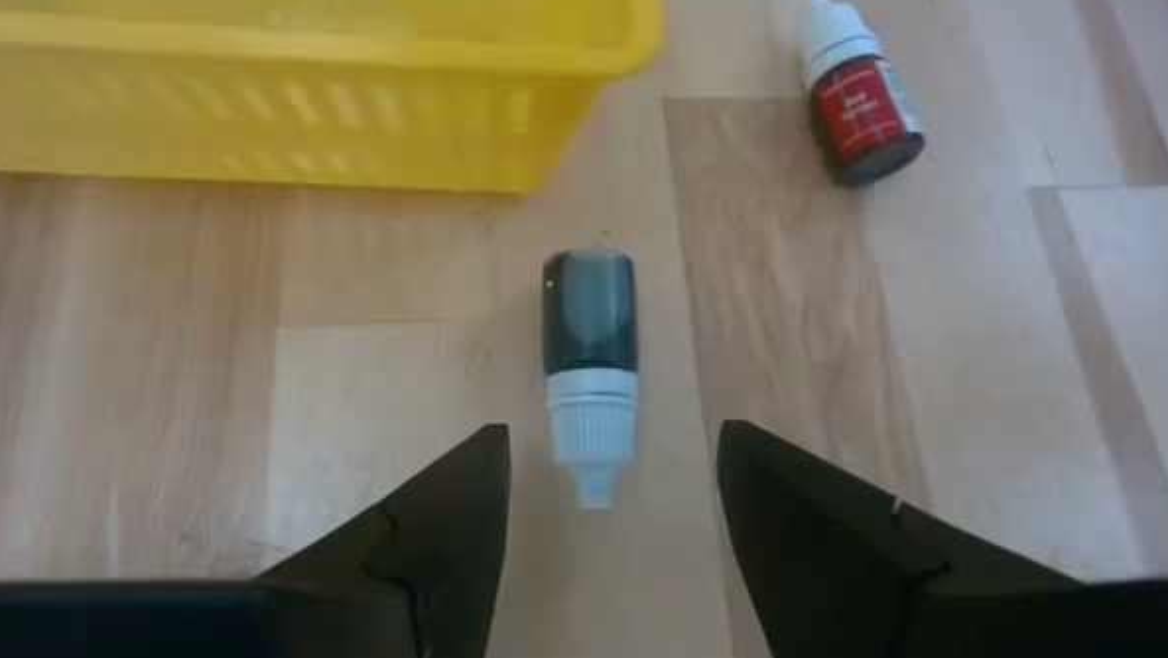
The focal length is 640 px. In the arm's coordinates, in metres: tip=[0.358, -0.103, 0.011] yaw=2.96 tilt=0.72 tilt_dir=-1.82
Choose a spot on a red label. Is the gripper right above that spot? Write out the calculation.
Red label: at (857, 113)
Where the gripper would land: (614, 461)
Offset right in the picture: about 0.056 m
Offset up in the picture: about 0.076 m
Picture right, in the arm's axes = (cos(yaw), sin(yaw)) = (cos(2.96), sin(2.96)) = (-0.984, 0.181)
Picture up, in the arm's axes = (-sin(yaw), cos(yaw)) = (-0.181, -0.984)
Move = offset right * picture right + offset up * picture up = 0.056 * (-0.984, 0.181) + 0.076 * (-0.181, -0.984) = (-0.069, -0.065) m
Goal = tip + move = (0.358, -0.103) + (-0.069, -0.065) = (0.289, -0.168) m
Length of the move = sqrt((-0.069)^2 + (-0.065)^2) = 0.095 m
Lined up (within 0.02 m)? 0.095 >= 0.02, so no
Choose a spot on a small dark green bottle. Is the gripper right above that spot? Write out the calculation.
Small dark green bottle: at (589, 363)
Where the gripper would land: (614, 461)
Offset right in the picture: about -0.005 m
Offset up in the picture: about 0.017 m
Picture right, in the arm's axes = (cos(yaw), sin(yaw)) = (cos(2.96), sin(2.96)) = (-0.984, 0.181)
Picture up, in the arm's axes = (-sin(yaw), cos(yaw)) = (-0.181, -0.984)
Move = offset right * picture right + offset up * picture up = -0.005 * (-0.984, 0.181) + 0.017 * (-0.181, -0.984) = (0.002, -0.018) m
Goal = tip + move = (0.358, -0.103) + (0.002, -0.018) = (0.360, -0.121) m
Length of the move = sqrt(0.002^2 + (-0.018)^2) = 0.018 m
Lined up (within 0.02 m)? 0.018 < 0.02, so yes
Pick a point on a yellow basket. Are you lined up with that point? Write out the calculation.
Yellow basket: at (284, 97)
Where the gripper would land: (614, 461)
Offset right in the picture: about -0.056 m
Offset up in the picture: about 0.051 m
Picture right, in the arm's axes = (cos(yaw), sin(yaw)) = (cos(2.96), sin(2.96)) = (-0.984, 0.181)
Picture up, in the arm's axes = (-sin(yaw), cos(yaw)) = (-0.181, -0.984)
Move = offset right * picture right + offset up * picture up = -0.056 * (-0.984, 0.181) + 0.051 * (-0.181, -0.984) = (0.046, -0.060) m
Goal = tip + move = (0.358, -0.103) + (0.046, -0.060) = (0.404, -0.163) m
Length of the move = sqrt(0.046^2 + (-0.060)^2) = 0.076 m
Lined up (within 0.02 m)? 0.076 >= 0.02, so no
